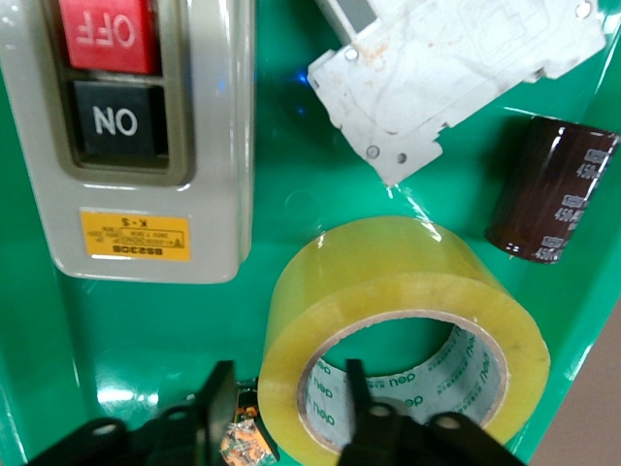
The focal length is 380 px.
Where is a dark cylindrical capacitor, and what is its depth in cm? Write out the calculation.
Position in the image: (553, 199)
Edges: (521, 258), (578, 124)
Size in pixels = √((578 − 521)² + (258 − 124)²) = 146 px
Physical size ≈ 5.0 cm
Depth = focal length × physical size ÷ size in pixels = 380 × 5.0 ÷ 146 = 13.0 cm
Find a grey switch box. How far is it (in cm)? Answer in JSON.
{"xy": [147, 136], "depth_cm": 9.4}
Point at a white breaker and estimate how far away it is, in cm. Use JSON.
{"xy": [456, 73], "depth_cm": 10.7}
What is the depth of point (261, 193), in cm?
15.6
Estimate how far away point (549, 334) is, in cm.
16.7
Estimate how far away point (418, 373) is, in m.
0.196
